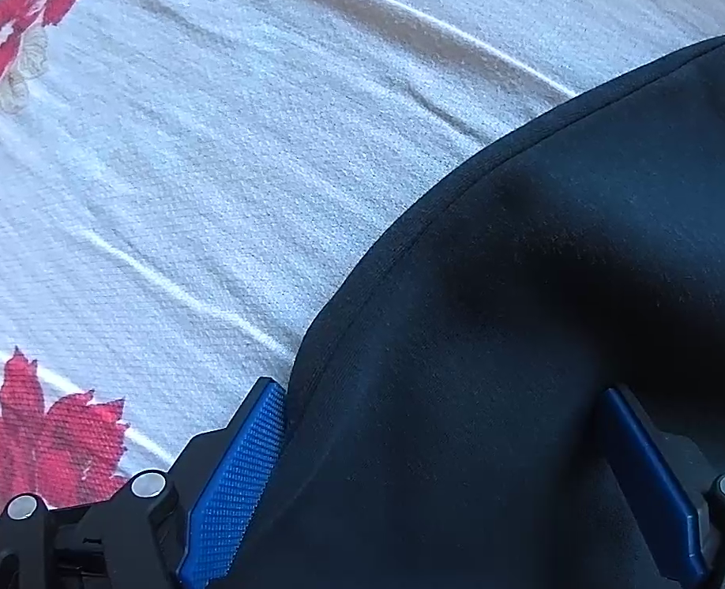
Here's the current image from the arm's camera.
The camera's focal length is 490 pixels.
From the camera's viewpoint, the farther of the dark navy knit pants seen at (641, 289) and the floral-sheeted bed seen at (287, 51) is the floral-sheeted bed.
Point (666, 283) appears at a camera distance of 0.100 metres.
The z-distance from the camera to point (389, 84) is 0.125 metres.
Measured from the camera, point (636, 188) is 0.105 metres away.
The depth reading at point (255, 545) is 0.115 metres.
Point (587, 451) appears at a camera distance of 0.105 metres.
